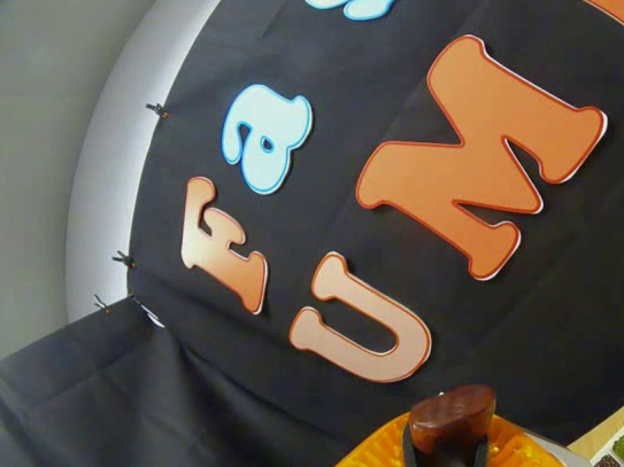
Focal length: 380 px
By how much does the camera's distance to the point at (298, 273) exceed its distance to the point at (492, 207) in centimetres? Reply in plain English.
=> Roughly 25.5 cm.
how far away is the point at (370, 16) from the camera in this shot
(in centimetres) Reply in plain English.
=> Somewhere near 55.6 cm.
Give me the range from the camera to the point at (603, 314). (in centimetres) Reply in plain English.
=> That's 46.5 cm.
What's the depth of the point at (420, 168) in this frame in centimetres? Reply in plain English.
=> 57.0 cm or so.
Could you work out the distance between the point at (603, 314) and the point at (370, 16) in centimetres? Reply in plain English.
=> I get 73.7 cm.
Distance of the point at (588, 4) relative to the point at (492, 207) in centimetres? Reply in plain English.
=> My estimate is 43.9 cm.
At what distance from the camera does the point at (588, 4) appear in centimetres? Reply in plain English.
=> Maybe 35.5 cm.
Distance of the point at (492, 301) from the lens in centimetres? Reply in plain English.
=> Maybe 56.8 cm.
